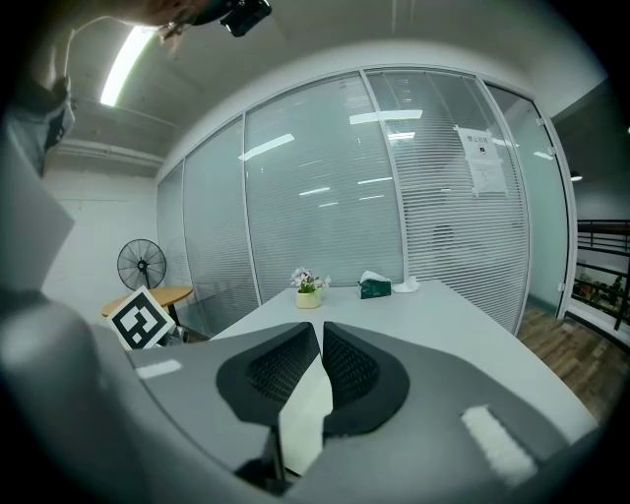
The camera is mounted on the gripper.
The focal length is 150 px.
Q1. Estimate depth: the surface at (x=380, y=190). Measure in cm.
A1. approx. 80.2 cm

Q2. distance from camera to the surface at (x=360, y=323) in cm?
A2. approx. 49.2 cm

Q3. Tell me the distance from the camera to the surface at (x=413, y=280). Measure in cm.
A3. approx. 66.2 cm

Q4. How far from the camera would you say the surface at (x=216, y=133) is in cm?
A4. approx. 115.1 cm

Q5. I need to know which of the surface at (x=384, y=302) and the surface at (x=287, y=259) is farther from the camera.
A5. the surface at (x=287, y=259)

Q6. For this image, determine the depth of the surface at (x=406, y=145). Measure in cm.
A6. approx. 71.4 cm

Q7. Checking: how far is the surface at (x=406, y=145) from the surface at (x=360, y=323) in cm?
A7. approx. 100.7 cm

